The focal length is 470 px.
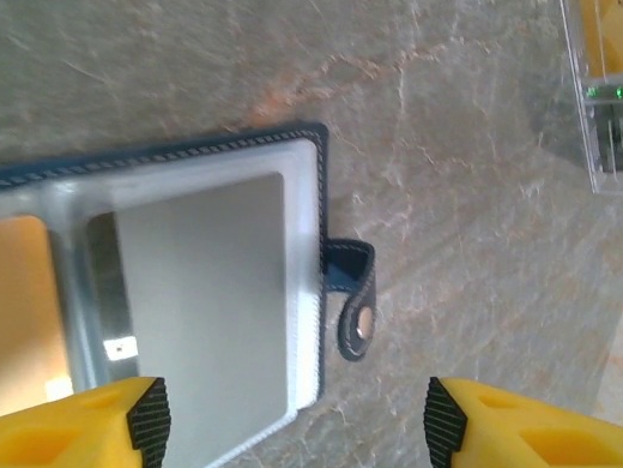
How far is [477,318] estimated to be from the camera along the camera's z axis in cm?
27.7

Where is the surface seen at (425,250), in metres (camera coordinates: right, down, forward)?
(0.051, 0.007, 0.215)

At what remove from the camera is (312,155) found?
0.467 feet

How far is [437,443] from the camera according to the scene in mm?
89

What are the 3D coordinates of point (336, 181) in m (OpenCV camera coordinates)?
(0.008, -0.018, 0.161)

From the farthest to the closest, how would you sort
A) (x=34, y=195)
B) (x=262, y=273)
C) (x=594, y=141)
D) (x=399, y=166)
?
(x=594, y=141)
(x=399, y=166)
(x=262, y=273)
(x=34, y=195)

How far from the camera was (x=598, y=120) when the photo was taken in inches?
12.39

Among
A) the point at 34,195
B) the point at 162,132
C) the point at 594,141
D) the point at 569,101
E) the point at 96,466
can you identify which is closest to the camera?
the point at 96,466

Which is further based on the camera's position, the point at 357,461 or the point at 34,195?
the point at 357,461

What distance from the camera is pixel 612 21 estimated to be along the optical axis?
0.835ft

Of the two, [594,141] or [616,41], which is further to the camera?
[594,141]

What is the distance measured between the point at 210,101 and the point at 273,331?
71 mm

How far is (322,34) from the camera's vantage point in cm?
14.0

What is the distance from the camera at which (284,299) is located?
5.76 inches

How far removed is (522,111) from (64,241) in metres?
0.230

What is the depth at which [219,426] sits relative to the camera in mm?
141

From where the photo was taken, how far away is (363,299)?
0.460 feet

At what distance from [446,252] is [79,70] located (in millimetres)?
180

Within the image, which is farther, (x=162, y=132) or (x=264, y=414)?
(x=264, y=414)

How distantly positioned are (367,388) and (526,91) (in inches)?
6.58

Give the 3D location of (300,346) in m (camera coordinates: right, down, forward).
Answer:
(-0.004, 0.037, 0.157)

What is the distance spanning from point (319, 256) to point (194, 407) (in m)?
0.059
